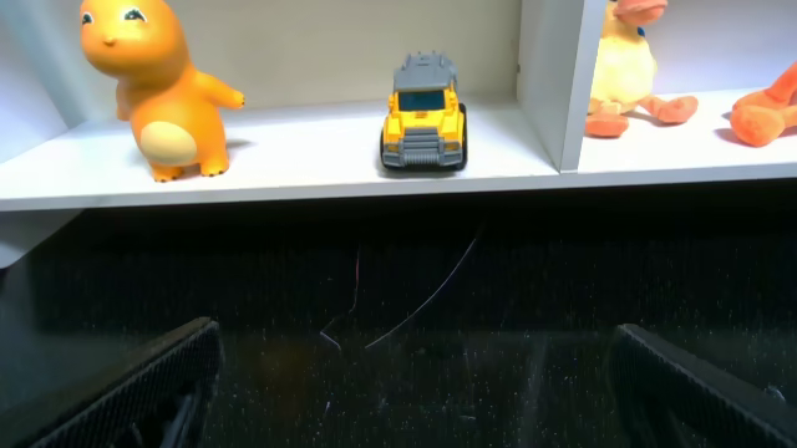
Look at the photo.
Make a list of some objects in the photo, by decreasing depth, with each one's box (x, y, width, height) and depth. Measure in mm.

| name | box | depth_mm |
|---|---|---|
| yellow plush duck | [585, 0, 112, 137] | 319 |
| orange dinosaur figurine | [81, 0, 163, 182] | 297 |
| orange dinosaur figurine | [730, 63, 67, 84] | 280 |
| yellow toy truck | [380, 52, 87, 118] | 270 |

